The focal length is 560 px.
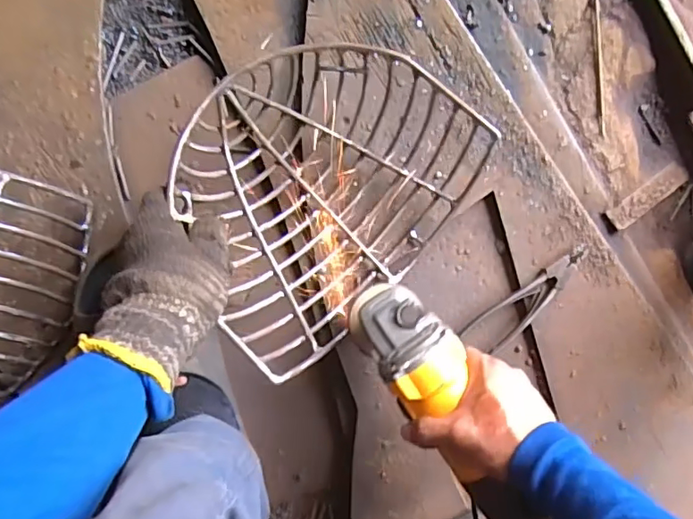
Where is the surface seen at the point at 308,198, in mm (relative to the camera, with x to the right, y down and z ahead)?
(-36, -59, 541)

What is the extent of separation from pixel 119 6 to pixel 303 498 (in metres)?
0.512

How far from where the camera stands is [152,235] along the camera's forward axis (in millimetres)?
404

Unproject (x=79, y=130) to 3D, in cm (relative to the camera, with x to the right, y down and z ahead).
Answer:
(-24.1, -11.7, 52.6)

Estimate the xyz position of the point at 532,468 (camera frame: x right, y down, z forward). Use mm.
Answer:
(129, 145, 380)

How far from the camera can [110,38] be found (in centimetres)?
53.9

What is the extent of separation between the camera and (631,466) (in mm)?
580

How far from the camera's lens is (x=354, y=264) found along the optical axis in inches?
21.40

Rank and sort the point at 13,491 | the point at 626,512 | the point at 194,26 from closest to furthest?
the point at 13,491 → the point at 626,512 → the point at 194,26

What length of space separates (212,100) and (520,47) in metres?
0.326

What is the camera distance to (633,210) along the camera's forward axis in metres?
0.583

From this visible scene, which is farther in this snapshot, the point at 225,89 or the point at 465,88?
the point at 465,88

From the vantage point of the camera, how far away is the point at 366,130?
0.546m

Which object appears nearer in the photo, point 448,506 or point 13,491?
point 13,491

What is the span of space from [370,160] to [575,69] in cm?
25.6

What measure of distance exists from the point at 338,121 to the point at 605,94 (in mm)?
296

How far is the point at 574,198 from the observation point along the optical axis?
563 mm

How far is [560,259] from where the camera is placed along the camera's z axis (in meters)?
0.558

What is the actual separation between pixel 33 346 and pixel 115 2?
0.324m

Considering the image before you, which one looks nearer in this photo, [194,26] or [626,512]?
[626,512]

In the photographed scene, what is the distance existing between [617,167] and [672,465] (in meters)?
0.332

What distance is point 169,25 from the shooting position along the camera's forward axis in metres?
0.550

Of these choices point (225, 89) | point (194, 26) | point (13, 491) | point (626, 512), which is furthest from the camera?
point (194, 26)
